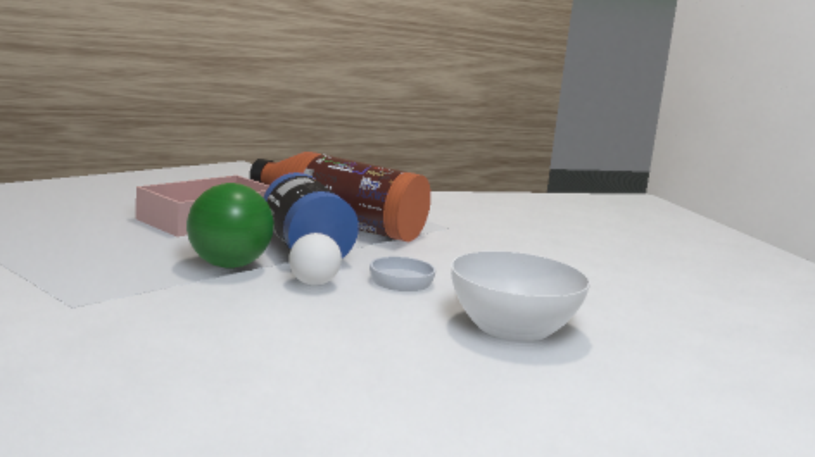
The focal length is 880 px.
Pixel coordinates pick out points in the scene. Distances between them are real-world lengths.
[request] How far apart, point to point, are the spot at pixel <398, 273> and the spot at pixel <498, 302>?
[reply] Approximately 151 mm.
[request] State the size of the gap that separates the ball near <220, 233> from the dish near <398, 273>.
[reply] Approximately 80 mm.
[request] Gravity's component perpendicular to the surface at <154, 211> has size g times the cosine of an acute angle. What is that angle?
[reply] Approximately 90 degrees.
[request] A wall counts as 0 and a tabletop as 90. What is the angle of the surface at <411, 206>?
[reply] Approximately 0 degrees.
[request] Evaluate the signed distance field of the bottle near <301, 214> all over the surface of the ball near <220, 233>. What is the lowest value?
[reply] Approximately 11 mm.
